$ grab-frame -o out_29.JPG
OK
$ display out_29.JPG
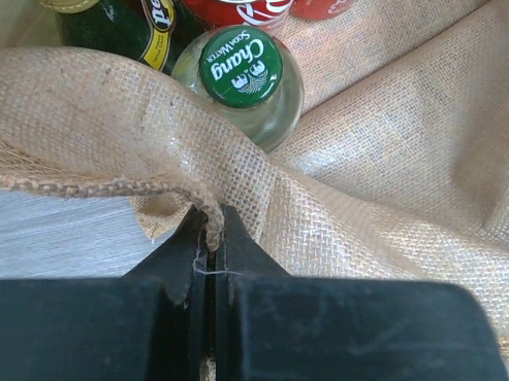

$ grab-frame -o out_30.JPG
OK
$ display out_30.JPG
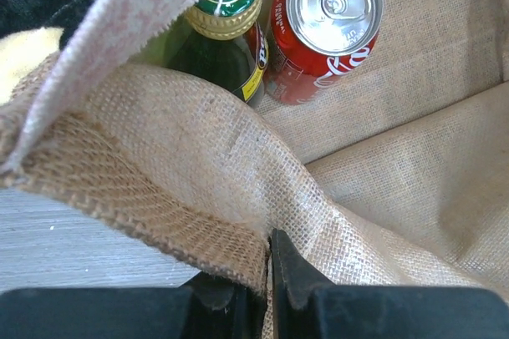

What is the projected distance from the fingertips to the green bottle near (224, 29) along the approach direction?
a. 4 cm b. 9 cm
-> a
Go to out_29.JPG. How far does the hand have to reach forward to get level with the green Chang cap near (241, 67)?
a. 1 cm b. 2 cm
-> b
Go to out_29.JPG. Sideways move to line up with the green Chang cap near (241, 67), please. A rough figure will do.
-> 1 cm right
